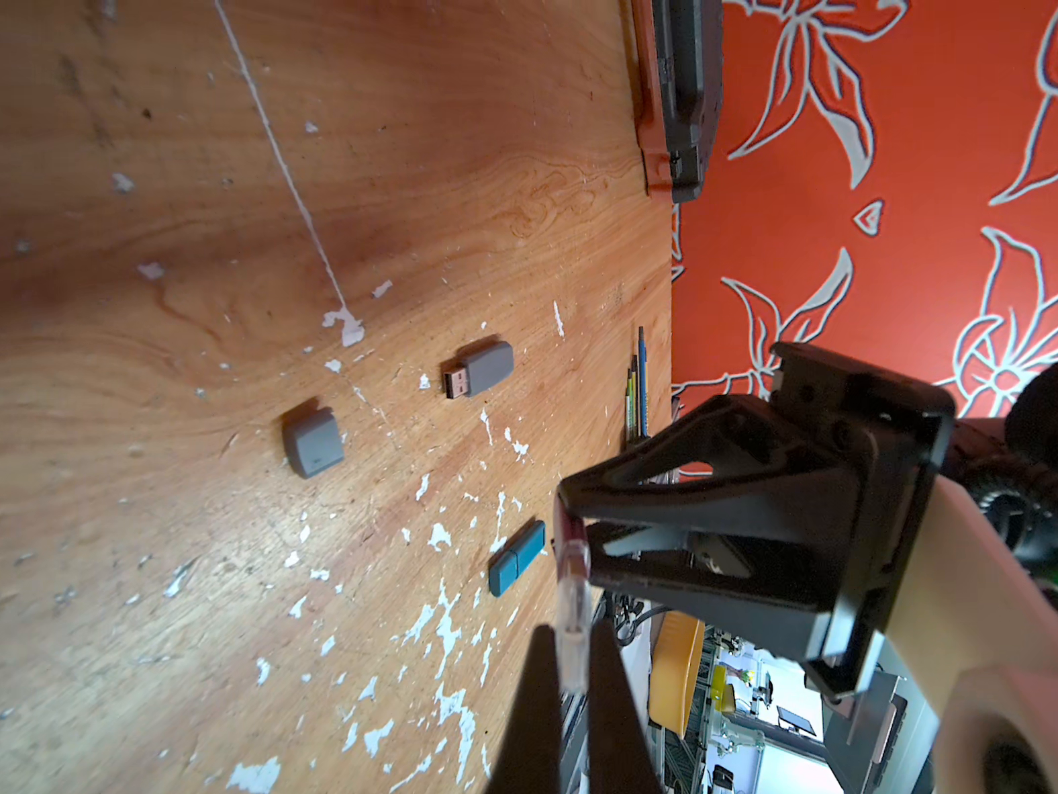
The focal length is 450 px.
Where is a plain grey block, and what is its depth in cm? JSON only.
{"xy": [311, 438], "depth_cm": 14.2}
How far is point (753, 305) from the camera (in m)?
0.697
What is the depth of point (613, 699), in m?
0.073
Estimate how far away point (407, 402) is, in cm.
18.8
